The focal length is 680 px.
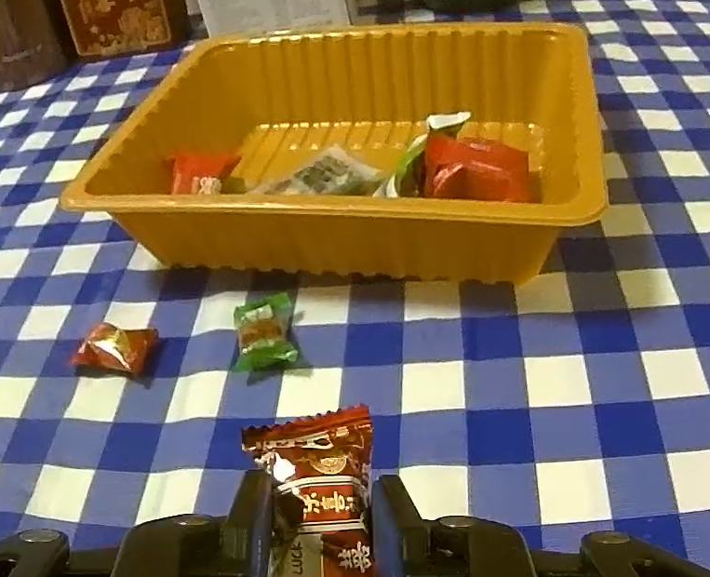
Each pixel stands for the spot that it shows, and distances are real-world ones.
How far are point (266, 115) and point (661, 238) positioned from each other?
285 millimetres

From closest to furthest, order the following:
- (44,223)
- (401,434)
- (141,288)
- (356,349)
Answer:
(401,434) → (356,349) → (141,288) → (44,223)

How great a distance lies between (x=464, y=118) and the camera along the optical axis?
406 millimetres

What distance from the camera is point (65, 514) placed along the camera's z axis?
0.271 metres

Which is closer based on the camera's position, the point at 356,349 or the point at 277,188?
the point at 356,349

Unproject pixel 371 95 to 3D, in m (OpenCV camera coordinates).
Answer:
(0.012, -0.132, 0.464)

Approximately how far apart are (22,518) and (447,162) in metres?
0.279

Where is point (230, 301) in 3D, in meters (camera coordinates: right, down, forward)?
(-0.065, 0.007, 0.359)

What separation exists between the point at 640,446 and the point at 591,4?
49.0cm

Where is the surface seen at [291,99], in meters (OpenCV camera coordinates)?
(-0.044, -0.134, 0.480)

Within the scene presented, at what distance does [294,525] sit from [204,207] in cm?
21.3

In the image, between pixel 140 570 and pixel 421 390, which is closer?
pixel 140 570

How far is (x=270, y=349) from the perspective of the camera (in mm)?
312

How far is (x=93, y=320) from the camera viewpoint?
0.365m

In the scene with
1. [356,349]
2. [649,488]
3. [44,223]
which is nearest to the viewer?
[649,488]

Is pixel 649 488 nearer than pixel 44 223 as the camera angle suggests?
Yes

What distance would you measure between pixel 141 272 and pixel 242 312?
0.094 m

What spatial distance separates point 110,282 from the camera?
1.273 feet

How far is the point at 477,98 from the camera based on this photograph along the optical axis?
1.460 feet

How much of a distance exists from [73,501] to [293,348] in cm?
12.1

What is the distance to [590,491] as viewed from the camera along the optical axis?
0.814 feet

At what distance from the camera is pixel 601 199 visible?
276 mm

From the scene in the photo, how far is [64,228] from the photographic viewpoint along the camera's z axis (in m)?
0.437
